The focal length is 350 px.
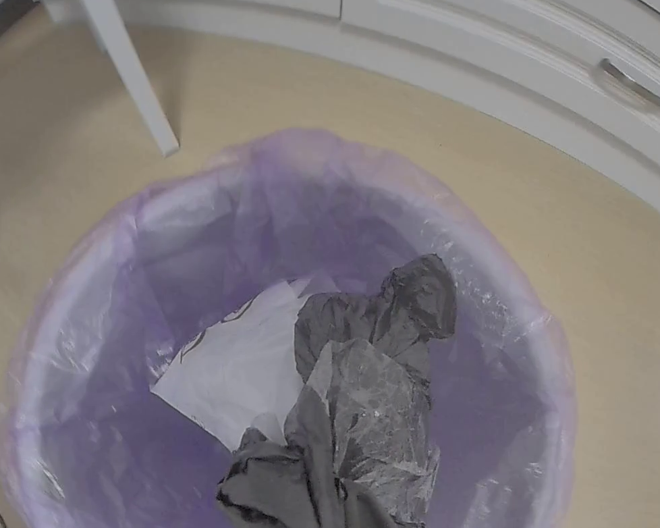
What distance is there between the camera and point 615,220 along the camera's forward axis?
45.1 cm

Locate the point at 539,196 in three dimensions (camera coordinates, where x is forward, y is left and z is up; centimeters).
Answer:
(45.9, -29.9, 10.2)

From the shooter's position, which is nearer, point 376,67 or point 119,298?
point 119,298

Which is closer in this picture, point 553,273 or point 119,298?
point 119,298

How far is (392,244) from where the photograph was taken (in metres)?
0.164

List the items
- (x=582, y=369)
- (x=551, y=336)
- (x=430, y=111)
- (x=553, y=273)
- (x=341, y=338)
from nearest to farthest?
1. (x=341, y=338)
2. (x=551, y=336)
3. (x=582, y=369)
4. (x=553, y=273)
5. (x=430, y=111)

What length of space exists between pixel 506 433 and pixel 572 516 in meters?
0.332

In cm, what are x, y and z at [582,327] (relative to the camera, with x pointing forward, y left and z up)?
(38.2, -32.1, -7.2)

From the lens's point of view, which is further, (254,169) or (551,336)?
(254,169)

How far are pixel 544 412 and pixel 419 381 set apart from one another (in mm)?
67

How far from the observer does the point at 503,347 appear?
0.140 m

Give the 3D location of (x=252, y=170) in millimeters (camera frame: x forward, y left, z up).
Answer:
(155, 35, 42)

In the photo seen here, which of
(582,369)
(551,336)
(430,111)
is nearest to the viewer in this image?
(551,336)

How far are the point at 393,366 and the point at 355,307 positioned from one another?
2.2 centimetres

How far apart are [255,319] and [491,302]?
101 mm

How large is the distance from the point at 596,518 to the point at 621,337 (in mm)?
233

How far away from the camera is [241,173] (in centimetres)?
15.4

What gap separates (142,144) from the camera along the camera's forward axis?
0.475m

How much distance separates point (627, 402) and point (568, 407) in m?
0.381

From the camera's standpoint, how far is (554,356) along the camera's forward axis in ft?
0.413

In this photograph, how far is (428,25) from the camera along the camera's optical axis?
1.395 feet

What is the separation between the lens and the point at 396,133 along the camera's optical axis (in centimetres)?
49.1

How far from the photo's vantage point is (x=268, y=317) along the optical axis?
138mm
